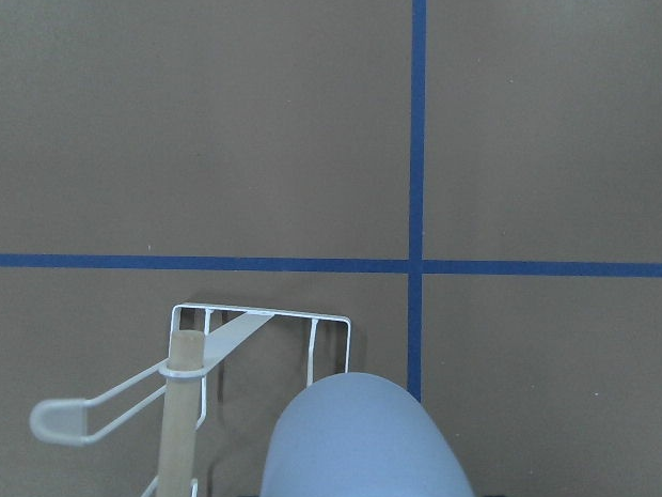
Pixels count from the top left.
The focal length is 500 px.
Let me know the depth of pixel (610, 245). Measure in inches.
13.9 in
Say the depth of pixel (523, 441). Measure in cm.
35.7 cm
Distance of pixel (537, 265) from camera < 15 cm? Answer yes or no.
No
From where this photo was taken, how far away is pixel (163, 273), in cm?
37.7 cm
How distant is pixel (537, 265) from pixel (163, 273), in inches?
10.9 in
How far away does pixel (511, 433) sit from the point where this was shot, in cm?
35.8 cm
